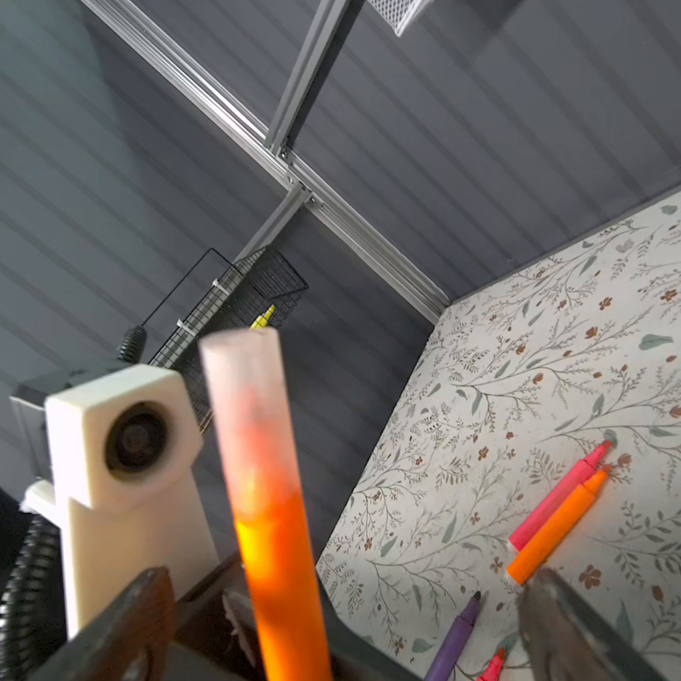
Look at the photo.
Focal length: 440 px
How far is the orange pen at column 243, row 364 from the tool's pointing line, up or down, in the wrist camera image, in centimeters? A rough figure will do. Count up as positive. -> 5
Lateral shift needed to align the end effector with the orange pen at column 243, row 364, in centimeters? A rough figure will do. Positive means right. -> -2
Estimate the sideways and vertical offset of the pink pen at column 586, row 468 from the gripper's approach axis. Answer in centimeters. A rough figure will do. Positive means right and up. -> (21, -17)
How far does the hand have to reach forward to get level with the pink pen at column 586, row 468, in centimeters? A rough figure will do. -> 22
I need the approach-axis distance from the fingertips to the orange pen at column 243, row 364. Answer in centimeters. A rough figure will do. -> 1
